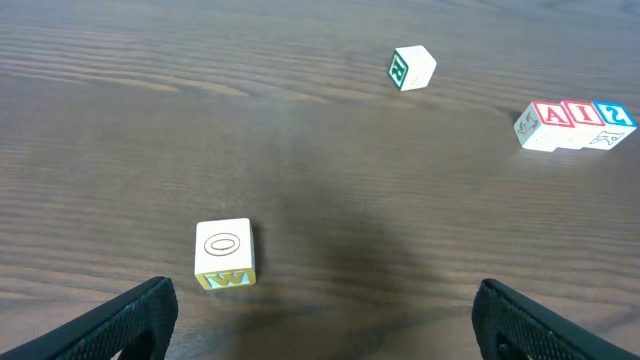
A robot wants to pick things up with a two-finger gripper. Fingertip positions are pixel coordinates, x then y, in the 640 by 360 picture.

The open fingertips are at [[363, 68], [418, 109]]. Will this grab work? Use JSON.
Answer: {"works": false, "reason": "slips"}

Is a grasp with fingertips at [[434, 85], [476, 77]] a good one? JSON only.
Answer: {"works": false, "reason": "finger_hits_object"}

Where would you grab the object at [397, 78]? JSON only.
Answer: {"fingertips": [[380, 58], [437, 96]]}

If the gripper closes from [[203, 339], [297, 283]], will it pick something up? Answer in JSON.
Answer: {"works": false, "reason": "slips"}

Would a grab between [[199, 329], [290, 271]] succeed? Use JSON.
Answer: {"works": false, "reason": "slips"}

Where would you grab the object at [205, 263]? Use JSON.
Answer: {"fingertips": [[183, 265], [272, 255]]}

